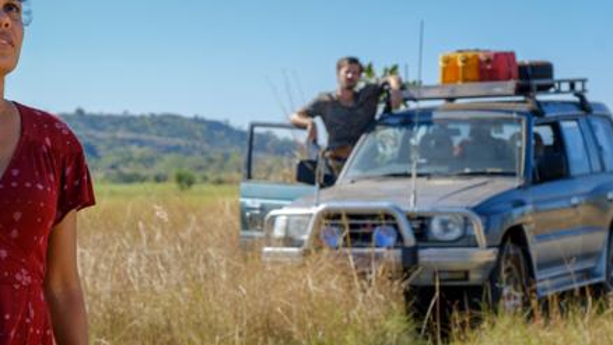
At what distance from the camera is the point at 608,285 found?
1095cm

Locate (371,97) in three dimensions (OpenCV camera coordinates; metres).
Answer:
(0.52, -0.60, 10.52)

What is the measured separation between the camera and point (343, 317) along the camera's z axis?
7.87 metres

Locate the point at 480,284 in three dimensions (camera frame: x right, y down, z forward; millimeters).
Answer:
(1153, 743, 8788)

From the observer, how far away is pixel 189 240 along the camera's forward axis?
10121mm

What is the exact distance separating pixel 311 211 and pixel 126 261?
1442 millimetres

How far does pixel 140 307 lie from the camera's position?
7306mm

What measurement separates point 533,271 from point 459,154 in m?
1.08

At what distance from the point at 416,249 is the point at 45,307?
6.10 metres

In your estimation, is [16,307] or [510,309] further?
[510,309]

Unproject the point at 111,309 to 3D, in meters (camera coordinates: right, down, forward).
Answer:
(-1.09, 0.77, 7.30)

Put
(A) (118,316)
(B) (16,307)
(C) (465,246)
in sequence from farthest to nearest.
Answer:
(C) (465,246)
(A) (118,316)
(B) (16,307)

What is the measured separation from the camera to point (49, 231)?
9.49 feet

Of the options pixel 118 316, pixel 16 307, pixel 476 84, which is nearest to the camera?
pixel 16 307

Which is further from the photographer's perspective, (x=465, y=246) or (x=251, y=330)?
(x=465, y=246)

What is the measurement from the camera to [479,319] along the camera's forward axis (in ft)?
30.4

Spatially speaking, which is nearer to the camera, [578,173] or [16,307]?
[16,307]

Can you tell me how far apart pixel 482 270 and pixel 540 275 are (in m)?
1.02

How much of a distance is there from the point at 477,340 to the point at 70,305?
18.0ft

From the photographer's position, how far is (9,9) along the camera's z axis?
9.40ft

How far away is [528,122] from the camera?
986 cm

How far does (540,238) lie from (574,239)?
739 mm

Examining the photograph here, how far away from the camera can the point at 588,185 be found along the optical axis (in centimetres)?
1082
